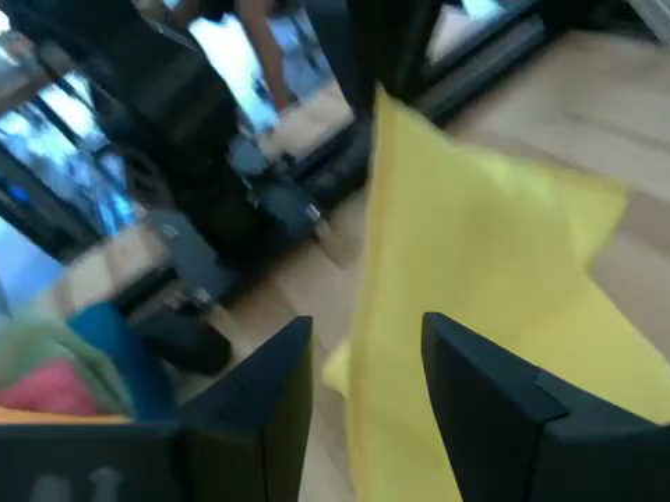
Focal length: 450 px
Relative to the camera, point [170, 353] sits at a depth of 317mm.
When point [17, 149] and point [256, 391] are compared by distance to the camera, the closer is point [256, 391].
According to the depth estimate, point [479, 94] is 415mm from the camera.
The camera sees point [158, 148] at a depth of 275mm.
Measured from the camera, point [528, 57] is 424mm away.
